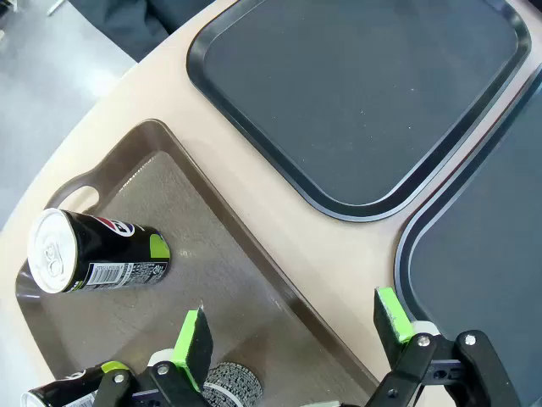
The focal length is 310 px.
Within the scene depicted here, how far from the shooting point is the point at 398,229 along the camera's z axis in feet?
0.757

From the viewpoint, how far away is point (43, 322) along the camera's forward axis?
0.896ft

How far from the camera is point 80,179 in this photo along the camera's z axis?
0.265 metres

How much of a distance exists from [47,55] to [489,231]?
193.4 cm

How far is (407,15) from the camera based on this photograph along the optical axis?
25.1 cm

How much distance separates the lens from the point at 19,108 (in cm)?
119.8

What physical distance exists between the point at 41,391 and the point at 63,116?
1340 millimetres

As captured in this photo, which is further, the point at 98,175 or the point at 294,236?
the point at 98,175

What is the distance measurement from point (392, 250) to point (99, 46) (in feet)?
4.917

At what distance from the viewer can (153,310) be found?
255 mm

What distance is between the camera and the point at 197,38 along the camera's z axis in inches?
11.19

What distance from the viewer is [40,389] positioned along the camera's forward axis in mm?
155

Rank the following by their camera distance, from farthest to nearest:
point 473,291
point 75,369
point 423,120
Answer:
1. point 75,369
2. point 423,120
3. point 473,291

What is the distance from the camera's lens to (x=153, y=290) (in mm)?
257

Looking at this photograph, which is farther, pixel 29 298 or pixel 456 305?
pixel 29 298

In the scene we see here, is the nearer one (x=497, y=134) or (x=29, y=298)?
(x=497, y=134)

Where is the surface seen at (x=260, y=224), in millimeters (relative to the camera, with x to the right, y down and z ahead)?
(-9, 13, 252)

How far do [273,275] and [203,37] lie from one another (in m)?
0.249

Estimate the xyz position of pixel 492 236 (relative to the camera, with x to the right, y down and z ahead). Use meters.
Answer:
(0.189, 0.025, 0.214)

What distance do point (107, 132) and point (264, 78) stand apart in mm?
177

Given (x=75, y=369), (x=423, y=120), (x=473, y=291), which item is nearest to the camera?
(x=473, y=291)

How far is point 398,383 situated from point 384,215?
17.7cm

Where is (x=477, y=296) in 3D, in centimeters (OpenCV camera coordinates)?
(17.4, 7.4, 21.0)
